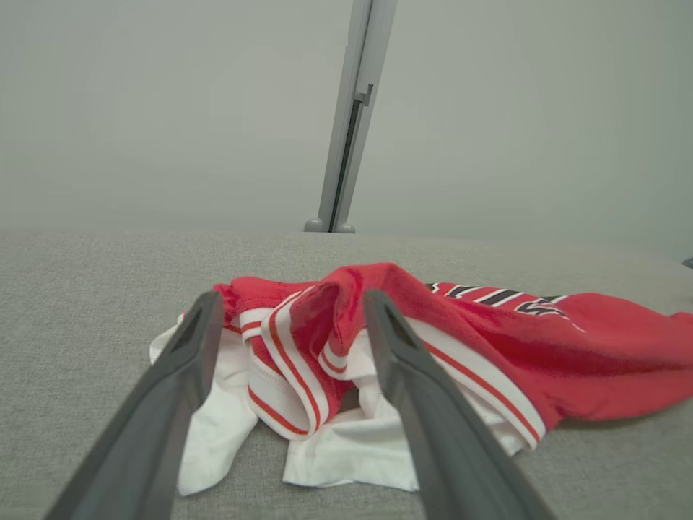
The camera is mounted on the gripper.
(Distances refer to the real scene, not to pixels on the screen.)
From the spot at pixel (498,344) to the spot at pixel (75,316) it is 27.7 centimetres.
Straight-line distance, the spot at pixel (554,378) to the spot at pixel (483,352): 6.8 centimetres.
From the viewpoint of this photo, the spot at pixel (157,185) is 63.5 centimetres away.
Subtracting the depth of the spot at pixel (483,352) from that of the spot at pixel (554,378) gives 3.3 centimetres.
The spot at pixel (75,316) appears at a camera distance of 22.5 centimetres.
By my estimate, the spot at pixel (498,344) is 20.7 centimetres from the camera.
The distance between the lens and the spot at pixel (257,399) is 18.2 centimetres.
